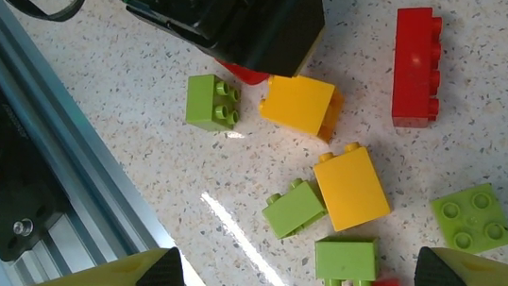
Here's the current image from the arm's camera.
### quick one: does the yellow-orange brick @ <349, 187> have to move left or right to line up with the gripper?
left

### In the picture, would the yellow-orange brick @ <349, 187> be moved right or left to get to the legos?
right

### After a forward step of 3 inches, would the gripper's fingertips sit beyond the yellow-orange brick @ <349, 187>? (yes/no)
no

